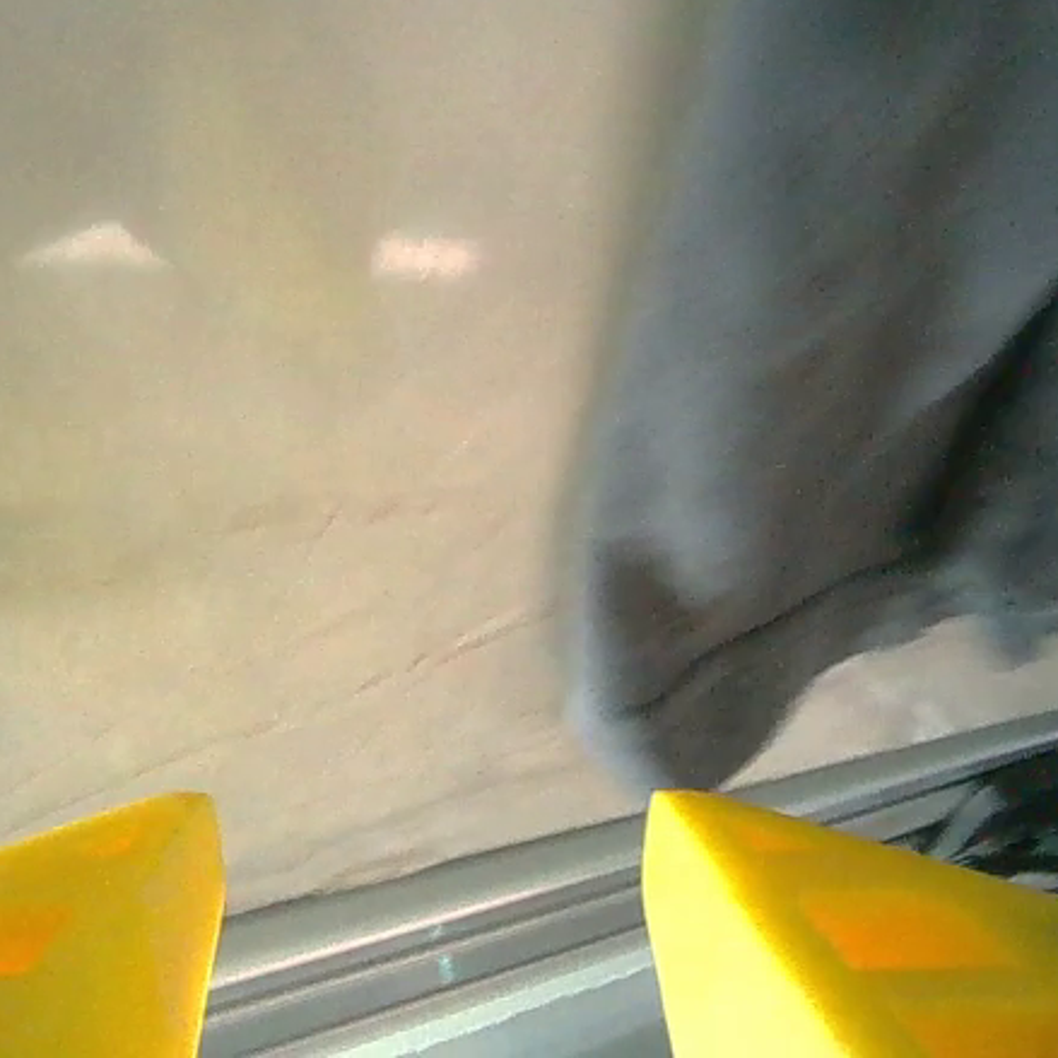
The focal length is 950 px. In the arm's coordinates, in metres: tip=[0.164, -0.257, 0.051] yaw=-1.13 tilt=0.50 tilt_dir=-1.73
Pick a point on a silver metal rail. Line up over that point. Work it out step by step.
Silver metal rail: pixel (463, 938)
Spot straight below the gripper: (306, 583)
Gap right in the picture ≈ 0.027 m
Gap up in the picture ≈ -0.138 m
Picture right, in the arm's axes = (cos(yaw), sin(yaw)) = (cos(-1.13), sin(-1.13)) = (0.427, -0.904)
Picture up, in the arm's axes = (-sin(yaw), cos(yaw)) = (0.904, 0.427)
Move = gap right × picture right + gap up × picture up = 0.027 × (0.427, -0.904) + (-0.138) × (0.904, 0.427) = (-0.113, -0.083) m
Target = tip + move = (0.164, -0.257) + (-0.113, -0.083) = (0.051, -0.340) m
Distance to move = √((-0.113)² + (-0.083)²) = 0.140 m
Lined up to begin with (within 0.02 m)? 0.140 ≥ 0.02, so no
